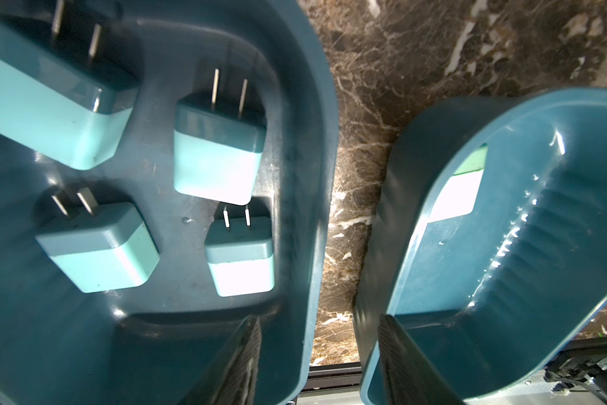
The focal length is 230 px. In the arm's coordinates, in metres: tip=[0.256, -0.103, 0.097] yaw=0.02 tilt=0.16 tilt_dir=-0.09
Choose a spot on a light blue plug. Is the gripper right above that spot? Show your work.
Light blue plug: pixel (97, 243)
Spot straight below the gripper: (311, 291)
Offset right in the picture ~ -0.113 m
Offset up in the picture ~ 0.011 m
Picture right, in the arm's axes = (cos(yaw), sin(yaw)) = (cos(0.02), sin(0.02)) = (1.000, 0.020)
Picture up, in the arm's axes = (-sin(yaw), cos(yaw)) = (-0.020, 1.000)
Move = offset right * picture right + offset up * picture up = -0.113 * (1.000, 0.020) + 0.011 * (-0.020, 1.000) = (-0.113, 0.009) m
Target = tip + move = (0.256, -0.103) + (-0.113, 0.009) = (0.143, -0.094) m
Length of the move = sqrt((-0.113)**2 + 0.009**2) = 0.113 m
Lined up (within 0.02 m)? 0.113 >= 0.02, so no
